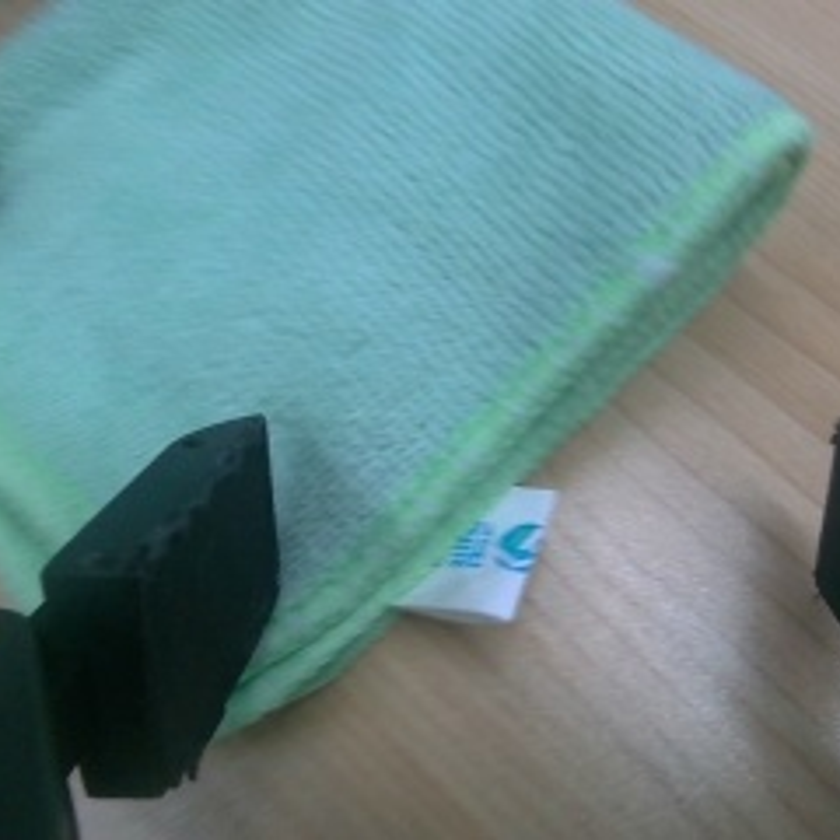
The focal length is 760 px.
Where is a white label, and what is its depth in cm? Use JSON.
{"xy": [491, 558], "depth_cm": 10.2}
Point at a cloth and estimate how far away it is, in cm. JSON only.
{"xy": [320, 225], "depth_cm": 10.7}
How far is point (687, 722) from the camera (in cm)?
10.2
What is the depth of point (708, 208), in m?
0.095
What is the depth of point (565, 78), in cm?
10.2
